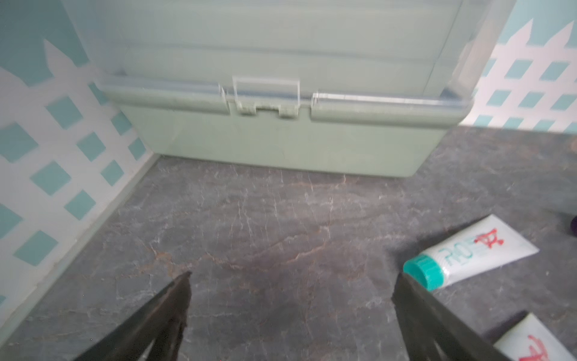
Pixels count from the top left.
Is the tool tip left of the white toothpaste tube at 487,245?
Yes
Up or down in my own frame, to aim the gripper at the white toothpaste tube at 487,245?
Move the gripper down.
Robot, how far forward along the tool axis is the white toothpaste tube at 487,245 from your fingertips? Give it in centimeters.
8.4 centimeters from the fingertips.
